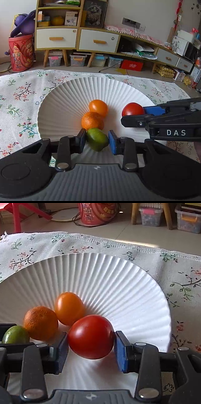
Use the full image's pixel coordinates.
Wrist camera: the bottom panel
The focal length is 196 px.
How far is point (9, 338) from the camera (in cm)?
16.4
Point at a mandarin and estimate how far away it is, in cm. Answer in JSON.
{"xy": [40, 326], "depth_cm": 18.7}
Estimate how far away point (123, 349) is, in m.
0.102
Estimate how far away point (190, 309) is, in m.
0.208
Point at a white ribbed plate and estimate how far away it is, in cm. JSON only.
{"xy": [118, 286], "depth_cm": 21.2}
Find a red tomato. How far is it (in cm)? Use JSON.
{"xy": [91, 336], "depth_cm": 12.8}
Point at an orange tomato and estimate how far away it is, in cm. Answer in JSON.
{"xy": [69, 307], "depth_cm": 19.8}
